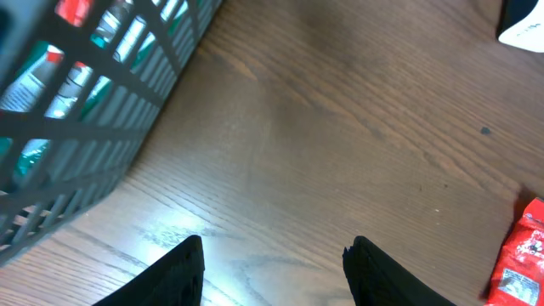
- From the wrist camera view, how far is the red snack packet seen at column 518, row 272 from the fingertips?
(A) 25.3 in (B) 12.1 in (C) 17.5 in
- C
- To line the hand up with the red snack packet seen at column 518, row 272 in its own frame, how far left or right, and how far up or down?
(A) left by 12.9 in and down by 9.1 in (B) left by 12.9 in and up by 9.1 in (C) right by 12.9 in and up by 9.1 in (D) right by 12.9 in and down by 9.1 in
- D
